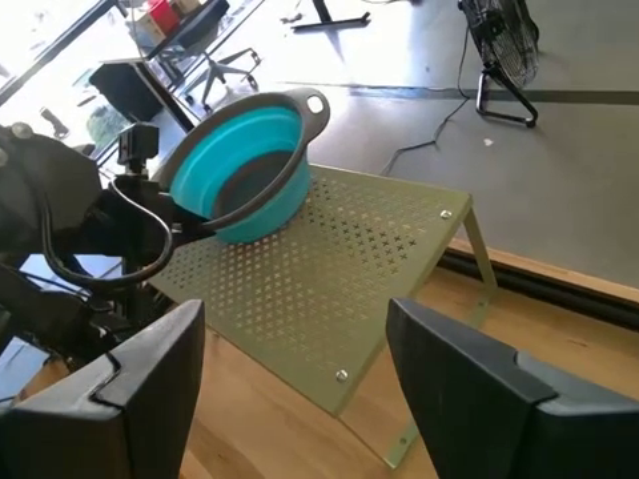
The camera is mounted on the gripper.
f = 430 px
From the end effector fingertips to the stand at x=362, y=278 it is 0.293 meters.
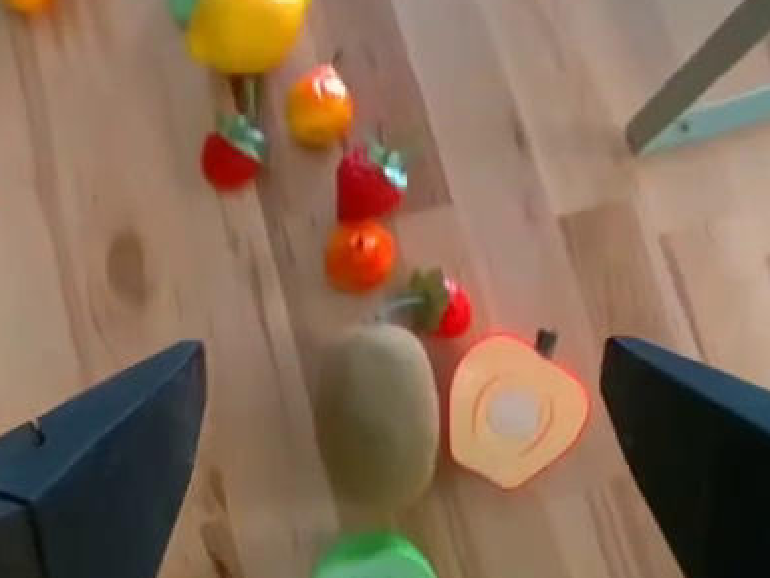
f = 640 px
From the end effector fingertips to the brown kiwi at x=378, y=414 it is 0.135 meters.
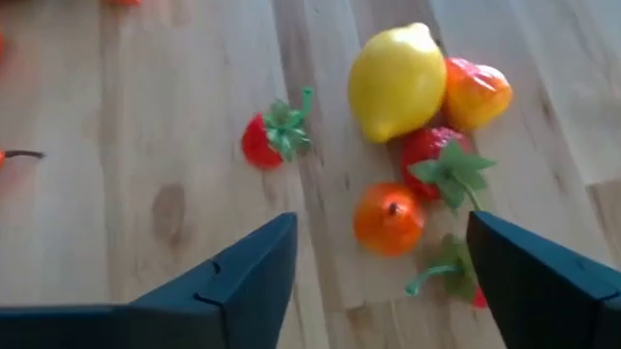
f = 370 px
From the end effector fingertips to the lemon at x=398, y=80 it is 0.068 meters.
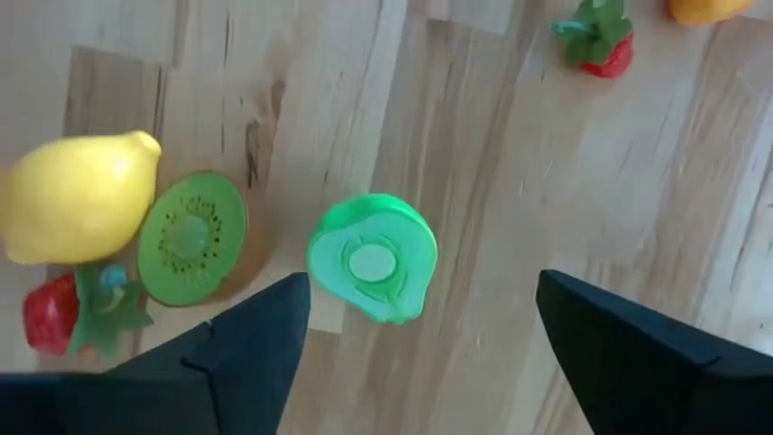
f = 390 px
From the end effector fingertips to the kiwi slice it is 0.085 meters.
